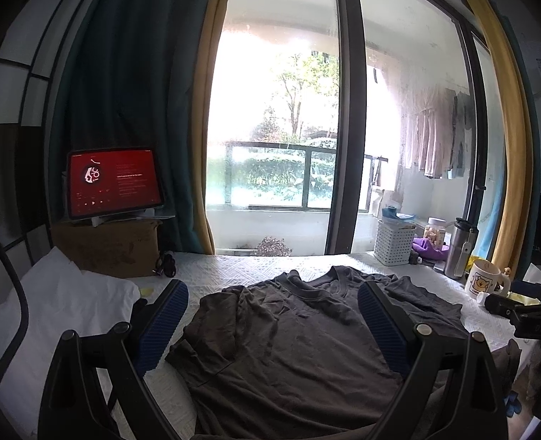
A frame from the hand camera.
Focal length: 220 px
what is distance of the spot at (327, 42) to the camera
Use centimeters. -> approx. 52.7cm
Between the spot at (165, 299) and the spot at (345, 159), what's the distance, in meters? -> approx. 0.644m
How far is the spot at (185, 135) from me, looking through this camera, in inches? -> approx. 16.8in
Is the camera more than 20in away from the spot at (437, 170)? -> yep
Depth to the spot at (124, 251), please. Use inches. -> approx. 15.5in
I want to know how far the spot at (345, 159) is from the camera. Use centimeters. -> approx. 62.4cm
